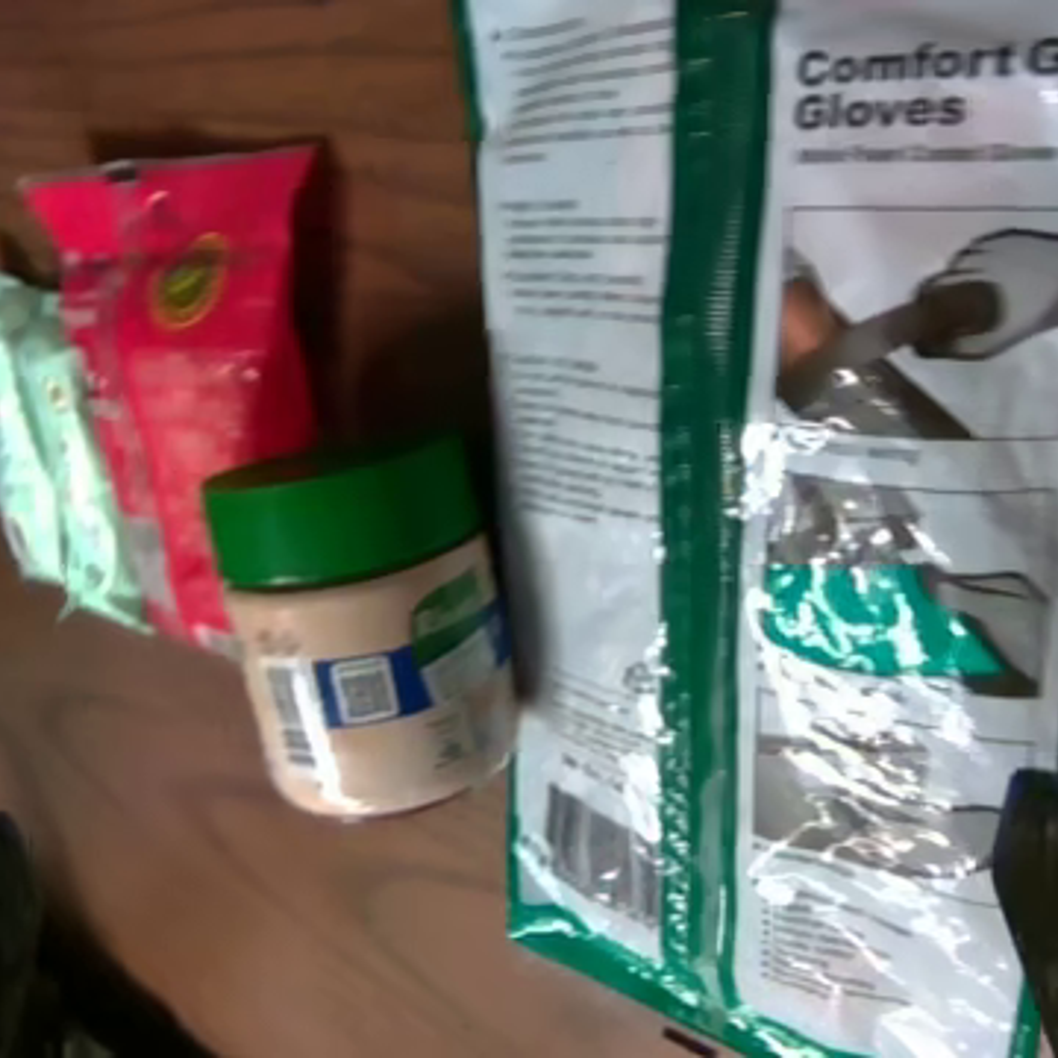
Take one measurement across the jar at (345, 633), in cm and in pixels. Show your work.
True span ≈ 6.1 cm
Endpoints: (242, 658), (493, 598)
Span in pixels = √((493 - 242)² + (658 - 598)²) = 258 px
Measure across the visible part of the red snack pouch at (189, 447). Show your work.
True span ≈ 14.3 cm
Endpoints: (166, 162), (206, 645)
Span in pixels = √((206 - 166)² + (645 - 162)²) = 485 px
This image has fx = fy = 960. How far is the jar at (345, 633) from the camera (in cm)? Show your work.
Distance = focal length × true span / span in pixels = 960 × 6.1 / 258 = 22.7 cm
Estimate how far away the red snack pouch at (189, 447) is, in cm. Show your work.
Distance = focal length × true span / span in pixels = 960 × 14.3 / 485 = 28.3 cm
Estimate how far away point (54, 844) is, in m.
0.518
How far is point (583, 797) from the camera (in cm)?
25.0
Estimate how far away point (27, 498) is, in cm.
36.1
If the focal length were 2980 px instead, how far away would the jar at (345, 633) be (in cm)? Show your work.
Distance = focal length × true span / span in pixels = 2980 × 6.1 / 258 = 70.5 cm
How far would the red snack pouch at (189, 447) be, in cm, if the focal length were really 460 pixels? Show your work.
Distance = focal length × true span / span in pixels = 460 × 14.3 / 485 = 13.6 cm
